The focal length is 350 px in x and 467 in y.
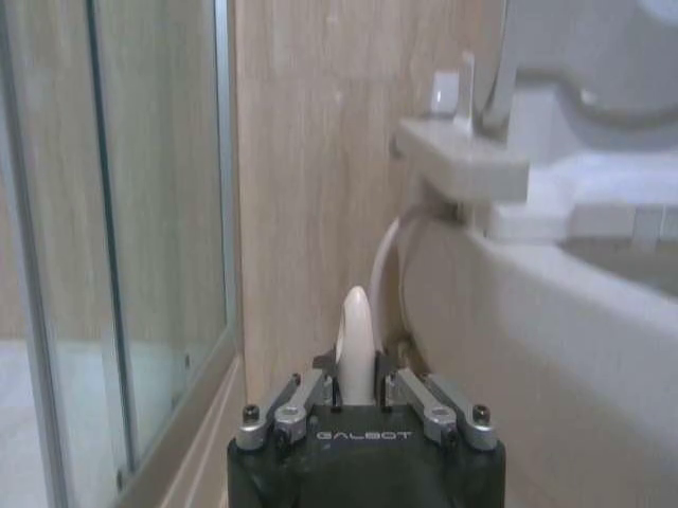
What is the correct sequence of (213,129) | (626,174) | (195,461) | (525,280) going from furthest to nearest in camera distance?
(213,129) > (195,461) > (626,174) > (525,280)

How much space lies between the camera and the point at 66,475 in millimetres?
308

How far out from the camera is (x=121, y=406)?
0.39 meters

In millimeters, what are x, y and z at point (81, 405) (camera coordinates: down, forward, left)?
(108, 332, 252)

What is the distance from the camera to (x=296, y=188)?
69.6cm

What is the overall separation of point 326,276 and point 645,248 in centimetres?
51.5

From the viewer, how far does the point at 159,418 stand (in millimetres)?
463

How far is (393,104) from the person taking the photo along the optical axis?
0.69 metres

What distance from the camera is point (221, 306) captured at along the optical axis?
68.8 centimetres

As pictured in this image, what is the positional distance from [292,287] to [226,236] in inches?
6.02

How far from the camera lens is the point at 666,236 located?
37.3 cm

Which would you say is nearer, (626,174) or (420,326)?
(626,174)

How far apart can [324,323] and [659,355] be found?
0.58 metres

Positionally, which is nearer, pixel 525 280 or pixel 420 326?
pixel 525 280

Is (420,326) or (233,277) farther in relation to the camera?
(233,277)

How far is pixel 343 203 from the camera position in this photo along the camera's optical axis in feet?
2.35

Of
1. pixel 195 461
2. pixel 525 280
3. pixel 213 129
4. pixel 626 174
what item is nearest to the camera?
pixel 525 280

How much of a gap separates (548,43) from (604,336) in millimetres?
259

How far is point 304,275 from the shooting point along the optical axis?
712 mm

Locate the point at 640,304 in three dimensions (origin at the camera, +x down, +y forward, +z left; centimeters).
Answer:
(2.3, 22.3, -20.0)

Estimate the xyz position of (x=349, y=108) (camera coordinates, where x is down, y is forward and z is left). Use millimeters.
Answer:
(-225, 681, -19)

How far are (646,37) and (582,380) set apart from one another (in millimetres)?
302

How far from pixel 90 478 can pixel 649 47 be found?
26.48 inches
